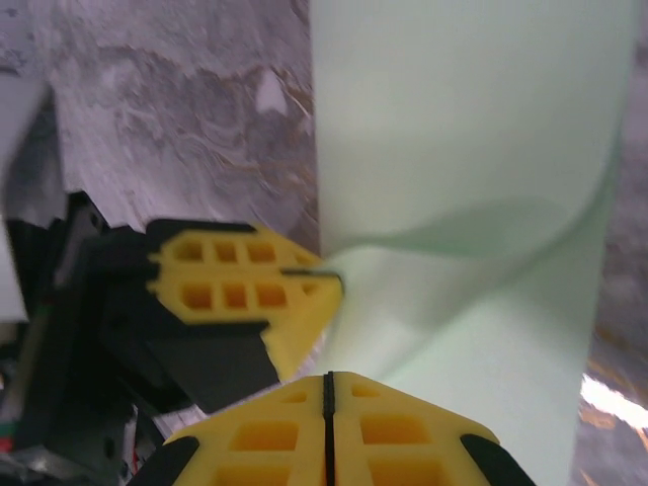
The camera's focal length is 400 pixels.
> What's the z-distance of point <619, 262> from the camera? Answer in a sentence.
Looking through the camera, point <619, 262> is about 3.4 in away.
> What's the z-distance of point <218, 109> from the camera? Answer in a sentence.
Looking through the camera, point <218, 109> is about 7.9 in away.
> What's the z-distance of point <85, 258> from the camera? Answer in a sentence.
Looking through the camera, point <85, 258> is about 4.9 in away.
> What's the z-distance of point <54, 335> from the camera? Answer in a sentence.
Looking through the camera, point <54, 335> is about 4.2 in away.
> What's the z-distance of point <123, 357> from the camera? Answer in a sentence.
Looking through the camera, point <123, 357> is about 4.6 in away.
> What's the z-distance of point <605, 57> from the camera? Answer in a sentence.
Looking through the camera, point <605, 57> is about 3.2 in away.
